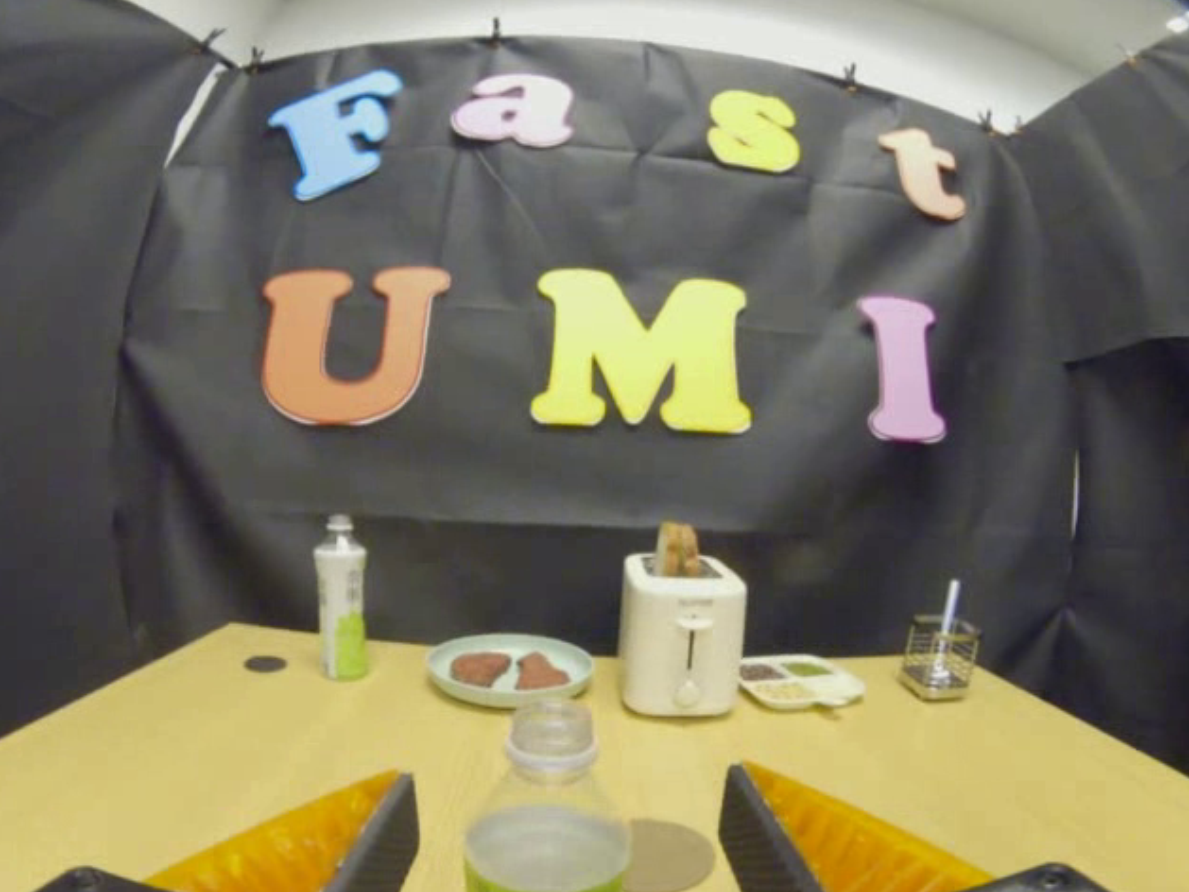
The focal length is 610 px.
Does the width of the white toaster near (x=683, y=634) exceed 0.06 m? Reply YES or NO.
YES
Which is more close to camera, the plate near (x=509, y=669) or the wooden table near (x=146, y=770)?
wooden table
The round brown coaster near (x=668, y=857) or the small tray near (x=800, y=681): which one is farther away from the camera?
small tray
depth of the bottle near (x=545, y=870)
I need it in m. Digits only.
0.164
